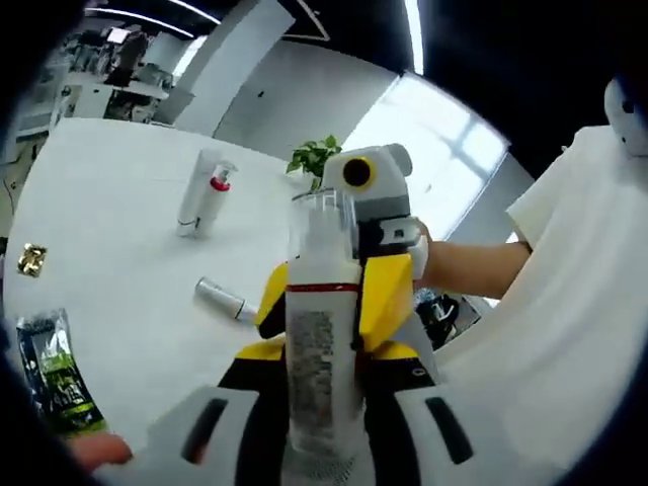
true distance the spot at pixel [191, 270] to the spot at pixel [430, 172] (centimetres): 259.2
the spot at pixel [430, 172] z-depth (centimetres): 225.3
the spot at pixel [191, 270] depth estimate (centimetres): 32.4
